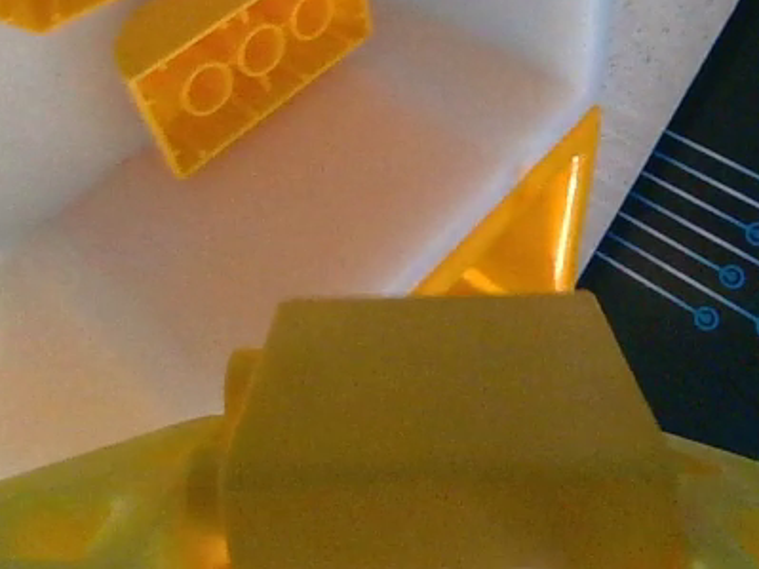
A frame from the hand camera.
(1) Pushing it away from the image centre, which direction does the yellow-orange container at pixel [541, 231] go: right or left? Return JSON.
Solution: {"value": "right"}
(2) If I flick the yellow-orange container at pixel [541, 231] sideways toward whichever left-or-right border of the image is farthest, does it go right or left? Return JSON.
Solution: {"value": "left"}
